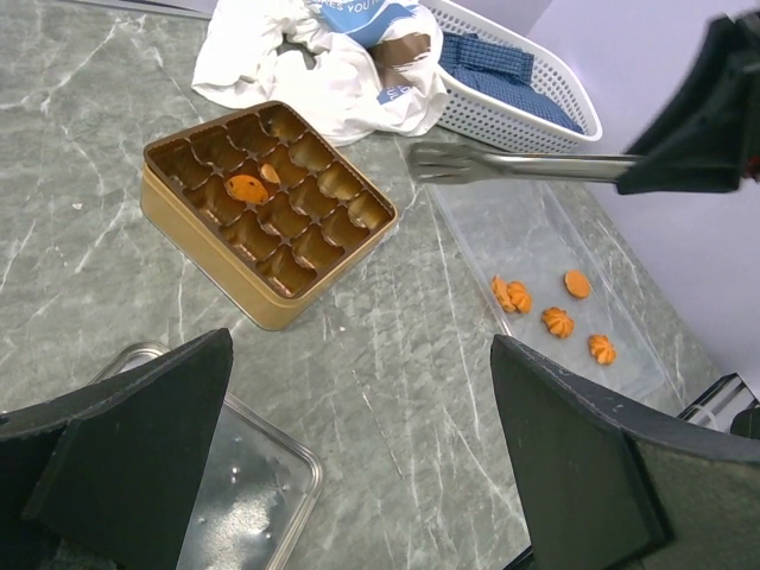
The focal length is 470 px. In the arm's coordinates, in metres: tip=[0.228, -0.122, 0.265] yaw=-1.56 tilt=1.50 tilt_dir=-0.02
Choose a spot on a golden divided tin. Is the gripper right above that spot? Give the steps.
Golden divided tin: at (214, 271)
Where the gripper would land: (220, 489)
Offset right in the picture ≈ -0.044 m
Offset up in the picture ≈ 0.169 m
Picture right, in the arm's axes = (cos(yaw), sin(yaw)) = (cos(-1.56), sin(-1.56)) = (0.011, -1.000)
Picture up, in the arm's axes = (-sin(yaw), cos(yaw)) = (1.000, 0.011)
Move = offset right · picture right + offset up · picture up = -0.044 · (0.011, -1.000) + 0.169 · (1.000, 0.011) = (0.169, 0.046) m
Goal = tip + move = (0.228, -0.122) + (0.169, 0.046) = (0.397, -0.076) m
Length of the move = √(0.169² + 0.046²) = 0.175 m
Lined up (within 0.02 m)? 0.175 ≥ 0.02, so no
